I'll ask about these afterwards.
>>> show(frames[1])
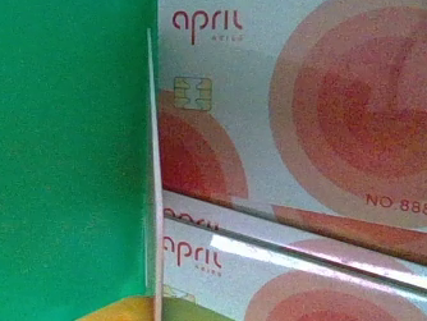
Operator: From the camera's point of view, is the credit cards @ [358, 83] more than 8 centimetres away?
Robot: Yes.
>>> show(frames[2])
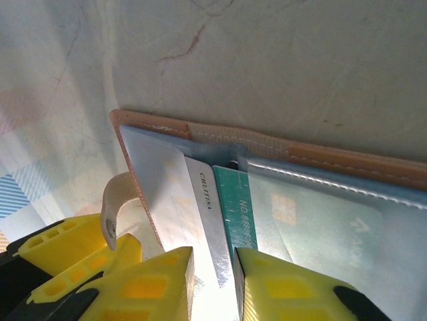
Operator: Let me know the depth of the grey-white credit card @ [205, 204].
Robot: 10.9 centimetres.
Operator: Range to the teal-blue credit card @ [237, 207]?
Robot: 9.7 centimetres.
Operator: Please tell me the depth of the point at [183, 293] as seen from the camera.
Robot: 6.6 centimetres.
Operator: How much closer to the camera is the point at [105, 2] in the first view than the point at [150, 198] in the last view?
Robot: 2.5 centimetres.
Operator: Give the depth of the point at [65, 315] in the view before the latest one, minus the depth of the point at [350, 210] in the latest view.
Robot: 6.6 centimetres.
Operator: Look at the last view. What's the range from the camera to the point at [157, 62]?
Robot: 10.3 centimetres.
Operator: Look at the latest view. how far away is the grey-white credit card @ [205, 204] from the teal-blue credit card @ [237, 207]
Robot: 1.7 centimetres.
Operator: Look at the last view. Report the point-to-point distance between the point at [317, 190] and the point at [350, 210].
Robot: 0.9 centimetres.
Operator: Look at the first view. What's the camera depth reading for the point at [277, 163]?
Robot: 12.8 centimetres.
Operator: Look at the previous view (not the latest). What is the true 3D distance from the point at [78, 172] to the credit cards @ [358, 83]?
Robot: 7.1 centimetres.
